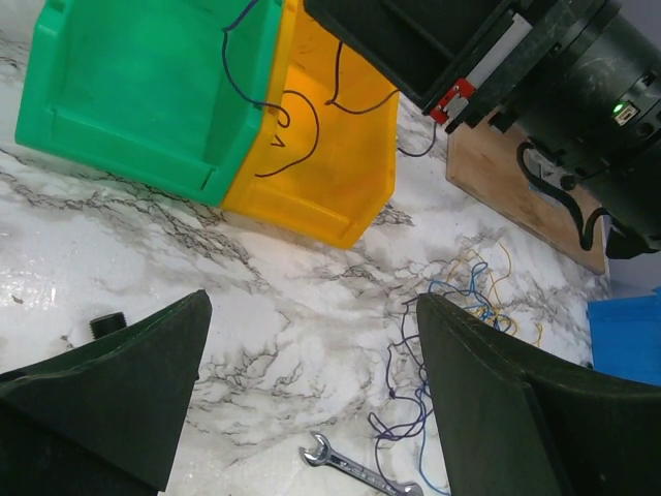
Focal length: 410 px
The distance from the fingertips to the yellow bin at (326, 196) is 0.24 m.
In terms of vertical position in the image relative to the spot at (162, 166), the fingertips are further down.
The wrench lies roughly 0.23 m from the fingertips.
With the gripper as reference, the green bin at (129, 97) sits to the left.
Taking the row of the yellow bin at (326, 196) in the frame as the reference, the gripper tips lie below it.
